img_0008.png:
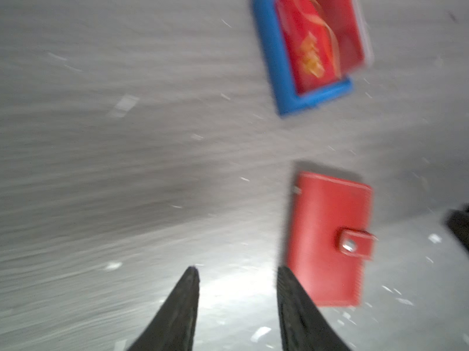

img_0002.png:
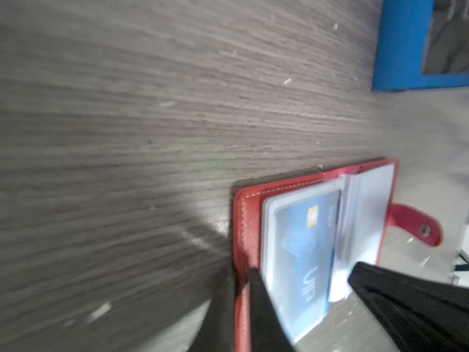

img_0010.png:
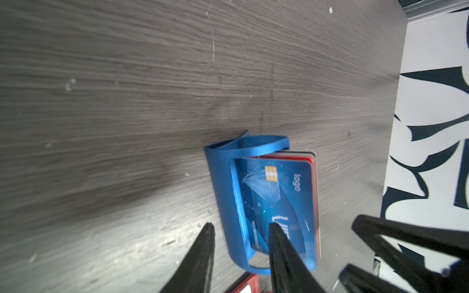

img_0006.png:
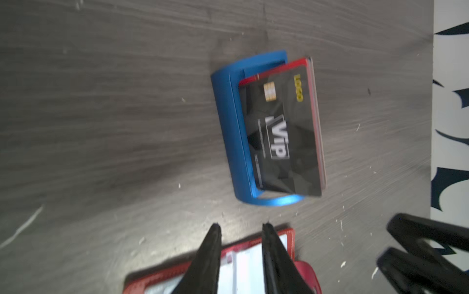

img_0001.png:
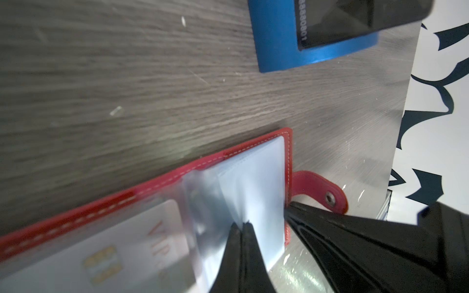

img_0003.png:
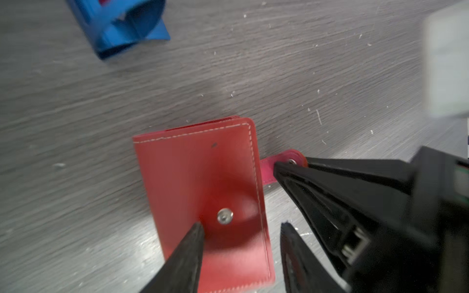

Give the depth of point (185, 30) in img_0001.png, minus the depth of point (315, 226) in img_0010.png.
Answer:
-42 millimeters
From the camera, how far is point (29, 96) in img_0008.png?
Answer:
Approximately 140 millimeters
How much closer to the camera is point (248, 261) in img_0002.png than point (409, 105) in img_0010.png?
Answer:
391 millimeters
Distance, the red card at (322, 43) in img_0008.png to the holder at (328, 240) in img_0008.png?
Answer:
Approximately 151 millimeters
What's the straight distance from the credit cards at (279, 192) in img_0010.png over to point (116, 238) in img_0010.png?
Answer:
Approximately 104 millimeters
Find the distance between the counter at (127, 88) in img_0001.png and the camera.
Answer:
Approximately 59 millimeters
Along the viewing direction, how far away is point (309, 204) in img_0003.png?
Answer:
Approximately 110 millimeters
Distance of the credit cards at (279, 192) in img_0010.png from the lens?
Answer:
Approximately 112 millimeters
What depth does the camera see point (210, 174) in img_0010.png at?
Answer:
Approximately 129 millimeters
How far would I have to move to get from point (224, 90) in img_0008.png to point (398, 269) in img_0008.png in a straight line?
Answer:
Approximately 245 millimeters
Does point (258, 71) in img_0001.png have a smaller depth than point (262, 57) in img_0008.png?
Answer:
Yep
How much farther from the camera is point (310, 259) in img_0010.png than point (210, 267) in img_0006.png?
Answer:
51 millimeters
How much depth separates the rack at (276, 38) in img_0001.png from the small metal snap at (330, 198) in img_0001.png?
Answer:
Approximately 33 millimeters
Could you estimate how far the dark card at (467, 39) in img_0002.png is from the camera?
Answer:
Approximately 104 millimeters
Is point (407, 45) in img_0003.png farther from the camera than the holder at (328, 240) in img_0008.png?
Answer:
Yep
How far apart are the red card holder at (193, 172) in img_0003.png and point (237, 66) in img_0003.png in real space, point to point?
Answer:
Approximately 87 millimeters
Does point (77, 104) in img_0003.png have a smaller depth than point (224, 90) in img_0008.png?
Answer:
Yep
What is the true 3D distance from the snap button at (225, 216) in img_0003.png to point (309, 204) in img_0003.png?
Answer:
Approximately 58 millimeters
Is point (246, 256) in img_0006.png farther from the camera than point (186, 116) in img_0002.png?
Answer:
Yep
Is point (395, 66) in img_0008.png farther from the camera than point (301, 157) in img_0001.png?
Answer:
Yep
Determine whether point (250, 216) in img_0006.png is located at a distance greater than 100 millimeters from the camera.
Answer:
Yep
